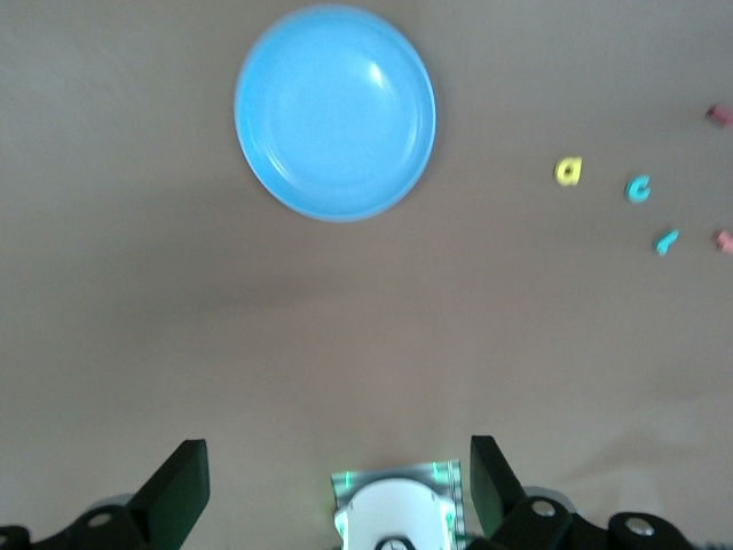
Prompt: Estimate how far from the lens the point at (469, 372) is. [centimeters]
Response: 59.1 cm

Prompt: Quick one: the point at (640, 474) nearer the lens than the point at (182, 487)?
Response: no

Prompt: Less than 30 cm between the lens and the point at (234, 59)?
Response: no

